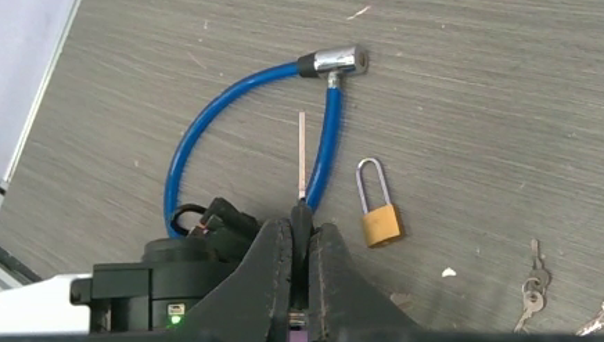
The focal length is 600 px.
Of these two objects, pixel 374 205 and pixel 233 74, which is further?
pixel 233 74

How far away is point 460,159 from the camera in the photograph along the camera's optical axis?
1.486ft

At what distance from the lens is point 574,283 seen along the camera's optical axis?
392mm

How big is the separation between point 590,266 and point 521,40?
0.17m

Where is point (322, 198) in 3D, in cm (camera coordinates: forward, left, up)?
(51.3, -1.8, -2.3)

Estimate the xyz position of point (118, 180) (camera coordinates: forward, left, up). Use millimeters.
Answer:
(664, 202, -10)

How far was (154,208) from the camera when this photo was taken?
2.044ft

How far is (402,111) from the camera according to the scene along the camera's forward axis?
489 mm

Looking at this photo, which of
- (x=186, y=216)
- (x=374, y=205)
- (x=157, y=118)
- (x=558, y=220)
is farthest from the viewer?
(x=157, y=118)

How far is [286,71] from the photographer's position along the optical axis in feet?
1.80

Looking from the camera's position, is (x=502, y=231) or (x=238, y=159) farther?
(x=238, y=159)

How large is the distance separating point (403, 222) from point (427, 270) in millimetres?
42

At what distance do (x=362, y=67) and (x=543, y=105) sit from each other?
0.15 meters

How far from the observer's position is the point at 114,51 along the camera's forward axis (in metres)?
0.72

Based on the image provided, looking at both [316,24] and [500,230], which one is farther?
[316,24]

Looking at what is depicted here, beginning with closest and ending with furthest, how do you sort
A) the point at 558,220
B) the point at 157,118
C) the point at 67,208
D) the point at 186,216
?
1. the point at 558,220
2. the point at 186,216
3. the point at 157,118
4. the point at 67,208

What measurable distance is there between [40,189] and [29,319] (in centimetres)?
51.6

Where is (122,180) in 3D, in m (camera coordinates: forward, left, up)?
(0.660, 0.196, -0.010)

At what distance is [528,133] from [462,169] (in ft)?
0.18

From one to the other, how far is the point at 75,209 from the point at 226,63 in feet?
0.83

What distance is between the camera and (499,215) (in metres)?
0.43

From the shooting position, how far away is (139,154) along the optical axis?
2.147 feet

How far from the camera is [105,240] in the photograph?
655 mm
